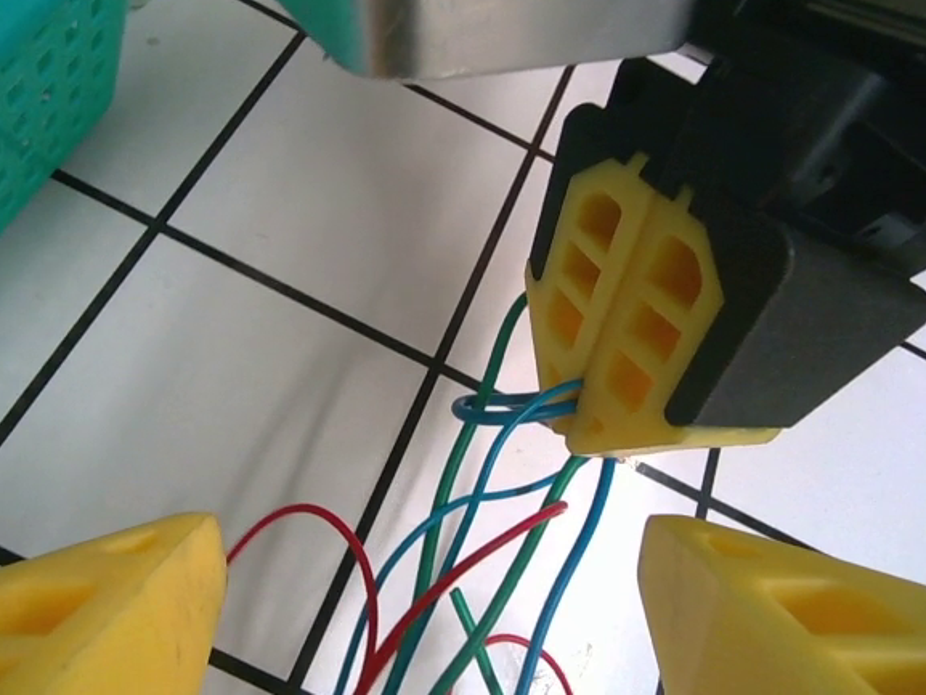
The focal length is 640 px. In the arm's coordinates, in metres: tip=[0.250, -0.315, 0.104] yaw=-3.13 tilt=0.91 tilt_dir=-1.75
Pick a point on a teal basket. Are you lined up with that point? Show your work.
Teal basket: at (18, 4)
Going straight down, the gripper lands at: (351, 572)
Error right in the image ≈ -0.071 m
Error up in the image ≈ 0.079 m
Image right, in the arm's axes = (cos(yaw), sin(yaw)) = (cos(-3.13), sin(-3.13)) = (-1.000, -0.012)
Image up, in the arm's axes = (-sin(yaw), cos(yaw)) = (0.012, -1.000)
Move = error right × image right + error up × image up = -0.071 × (-1.000, -0.012) + 0.079 × (0.012, -1.000) = (0.072, -0.078) m
New position = tip + move = (0.250, -0.315) + (0.072, -0.078) = (0.322, -0.393) m
Length of the move = √(0.072² + (-0.078)²) = 0.106 m
Lined up (within 0.02 m)? 0.106 ≥ 0.02, so no
